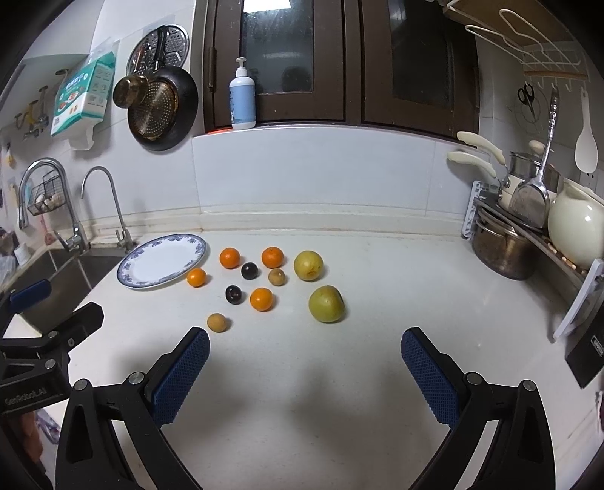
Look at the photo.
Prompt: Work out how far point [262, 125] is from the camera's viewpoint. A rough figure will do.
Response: 20 inches.

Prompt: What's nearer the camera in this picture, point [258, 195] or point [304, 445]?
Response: Point [304, 445].

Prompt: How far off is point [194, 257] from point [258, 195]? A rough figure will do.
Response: 8 inches.

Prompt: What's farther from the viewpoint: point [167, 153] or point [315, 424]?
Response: Point [167, 153].

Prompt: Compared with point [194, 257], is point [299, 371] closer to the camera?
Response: Yes.

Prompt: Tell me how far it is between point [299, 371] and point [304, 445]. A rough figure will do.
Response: 4 inches.

